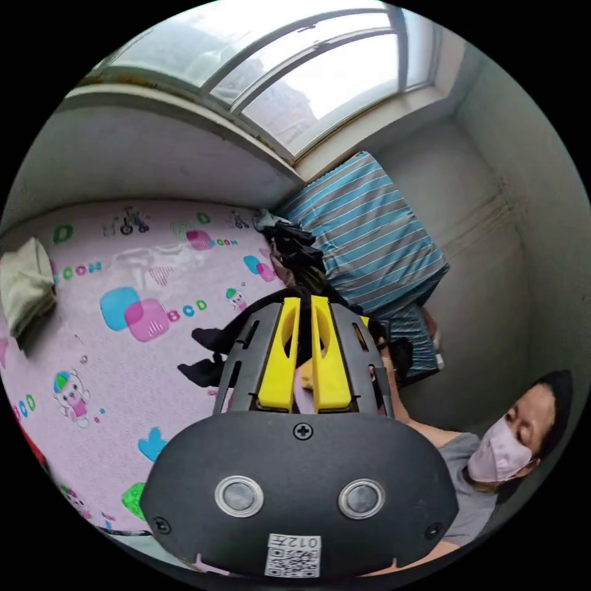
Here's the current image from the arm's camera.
(1) Is it the point at (197, 244) or the point at (288, 226) that's farther from the camera?
Solution: Farther: the point at (288, 226)
(2) Is it the point at (197, 297) or the point at (153, 371) that's farther from the camera?
Solution: Farther: the point at (197, 297)
(3) Is it the point at (287, 165) or the point at (341, 383) that's farther from the camera?
Solution: Farther: the point at (287, 165)
(4) What's the z-distance of the point at (409, 314) from the camera? A rough figure will do.
Solution: The depth is 162 centimetres.
(5) What distance separates the point at (341, 383) from the point at (287, 165)? A rough figure will do.
Solution: I'd say 159 centimetres.
